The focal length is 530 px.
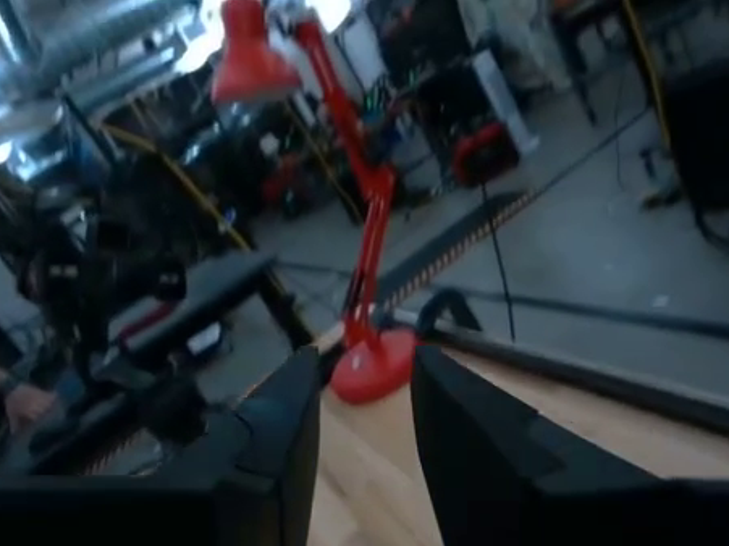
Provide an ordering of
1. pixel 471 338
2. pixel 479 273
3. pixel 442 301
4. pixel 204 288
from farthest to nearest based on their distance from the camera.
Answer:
1. pixel 479 273
2. pixel 204 288
3. pixel 442 301
4. pixel 471 338

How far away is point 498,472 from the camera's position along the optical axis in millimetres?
68

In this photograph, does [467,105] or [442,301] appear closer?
[442,301]

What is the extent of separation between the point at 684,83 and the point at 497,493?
7.199ft

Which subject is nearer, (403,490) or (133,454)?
(403,490)

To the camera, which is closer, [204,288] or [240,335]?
[204,288]

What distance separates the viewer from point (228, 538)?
4.0cm

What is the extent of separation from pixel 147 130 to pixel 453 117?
103.54 inches

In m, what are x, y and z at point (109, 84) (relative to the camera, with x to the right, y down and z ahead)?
(-2.108, -1.557, 4.169)

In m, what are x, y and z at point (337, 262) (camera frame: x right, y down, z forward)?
(-0.209, -0.077, 3.881)

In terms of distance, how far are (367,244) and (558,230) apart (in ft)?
7.022

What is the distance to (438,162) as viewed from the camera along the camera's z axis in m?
3.980

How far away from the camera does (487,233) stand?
3068 millimetres

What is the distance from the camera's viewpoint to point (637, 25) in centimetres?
243.0

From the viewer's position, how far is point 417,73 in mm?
3742

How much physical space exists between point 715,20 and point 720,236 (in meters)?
1.618

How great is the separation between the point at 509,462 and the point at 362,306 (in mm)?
712

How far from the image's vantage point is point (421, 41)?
3.776 metres

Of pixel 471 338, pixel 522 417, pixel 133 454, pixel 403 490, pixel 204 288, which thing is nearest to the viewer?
pixel 522 417

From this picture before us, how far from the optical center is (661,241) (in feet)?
7.005

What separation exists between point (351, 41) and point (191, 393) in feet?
13.376

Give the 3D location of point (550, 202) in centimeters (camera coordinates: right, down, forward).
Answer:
(100.9, -38.5, 299.6)

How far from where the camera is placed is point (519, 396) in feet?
1.959
